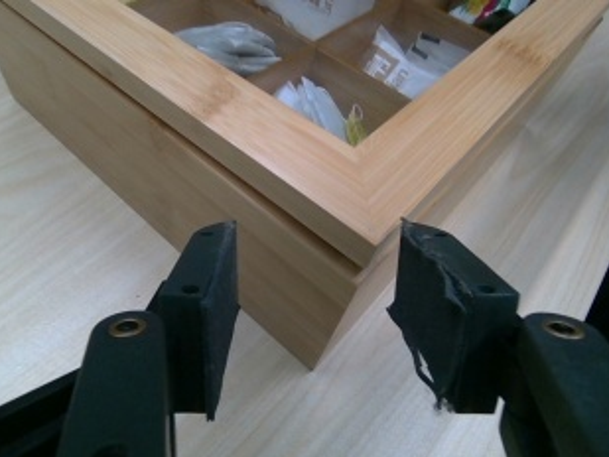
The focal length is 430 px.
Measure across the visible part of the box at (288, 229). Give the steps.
Real size ≈ 13.5 cm
Edges: (288, 30), (288, 349)
Size in pixels = 349 - 30 = 319 px
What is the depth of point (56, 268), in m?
0.19
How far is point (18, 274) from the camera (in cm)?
18.6
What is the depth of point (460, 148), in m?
0.12
